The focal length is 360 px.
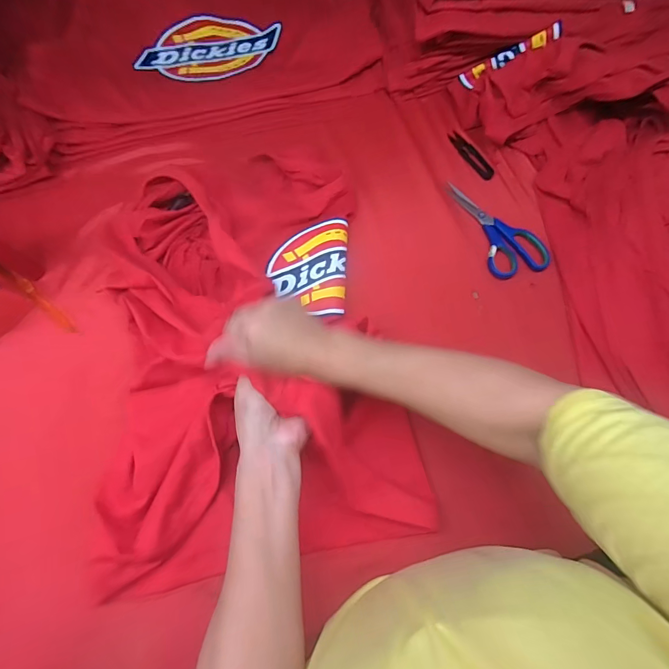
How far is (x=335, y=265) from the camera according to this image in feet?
1.509

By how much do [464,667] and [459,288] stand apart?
38.7cm

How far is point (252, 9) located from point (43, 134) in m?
0.392

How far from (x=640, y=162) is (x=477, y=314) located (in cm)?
29.2

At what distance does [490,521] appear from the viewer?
0.384 meters

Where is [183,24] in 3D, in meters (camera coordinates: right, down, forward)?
(-0.251, -0.514, 0.598)

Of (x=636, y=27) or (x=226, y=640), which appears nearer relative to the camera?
(x=226, y=640)

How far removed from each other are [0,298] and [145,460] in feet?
0.903

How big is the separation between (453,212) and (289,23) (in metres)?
0.420

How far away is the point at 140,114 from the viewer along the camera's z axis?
0.552m

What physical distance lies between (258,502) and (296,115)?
54.5cm

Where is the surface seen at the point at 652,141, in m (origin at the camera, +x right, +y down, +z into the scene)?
(0.420, -0.255, 0.476)

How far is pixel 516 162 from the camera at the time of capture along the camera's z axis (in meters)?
0.543

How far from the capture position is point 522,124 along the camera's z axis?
52.2 centimetres

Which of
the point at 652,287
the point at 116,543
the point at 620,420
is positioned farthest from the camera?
the point at 652,287

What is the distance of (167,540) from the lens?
380 millimetres

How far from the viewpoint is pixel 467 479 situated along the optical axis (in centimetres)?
40.2

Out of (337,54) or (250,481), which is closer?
(250,481)

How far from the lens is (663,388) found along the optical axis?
41.1cm

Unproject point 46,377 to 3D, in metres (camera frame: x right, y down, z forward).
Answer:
(-0.359, 0.054, 0.450)

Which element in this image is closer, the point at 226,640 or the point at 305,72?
the point at 226,640

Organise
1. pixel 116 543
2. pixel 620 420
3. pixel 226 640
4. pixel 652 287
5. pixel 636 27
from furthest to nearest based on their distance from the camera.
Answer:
pixel 636 27
pixel 652 287
pixel 116 543
pixel 226 640
pixel 620 420

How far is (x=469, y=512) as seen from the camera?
0.396 metres
